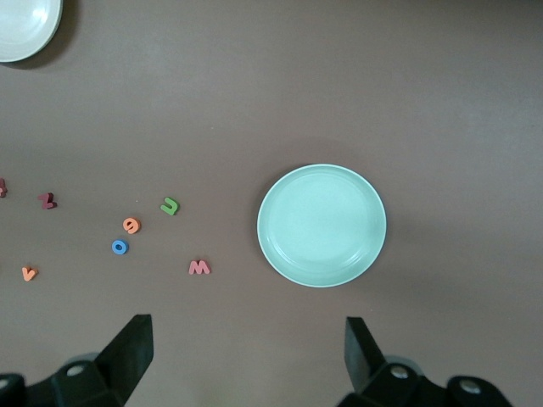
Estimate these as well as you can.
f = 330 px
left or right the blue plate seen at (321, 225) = right
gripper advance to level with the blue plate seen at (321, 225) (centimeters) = 36
